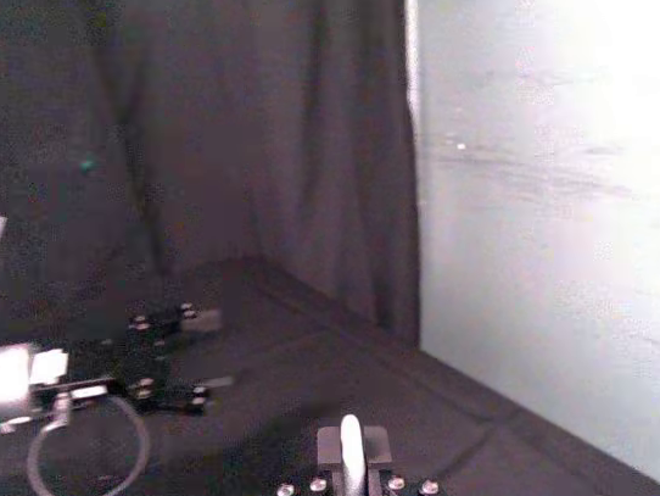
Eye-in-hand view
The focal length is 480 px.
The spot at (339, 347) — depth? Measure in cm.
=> Estimated at 59.4cm.
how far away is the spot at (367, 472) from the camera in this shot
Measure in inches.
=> Roughly 5.4in.
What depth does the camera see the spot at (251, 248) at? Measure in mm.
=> Maybe 917mm.
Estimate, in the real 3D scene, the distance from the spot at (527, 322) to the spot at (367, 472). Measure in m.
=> Around 0.743m.
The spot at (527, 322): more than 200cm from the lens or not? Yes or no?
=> No
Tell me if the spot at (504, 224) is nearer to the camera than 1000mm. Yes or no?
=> Yes
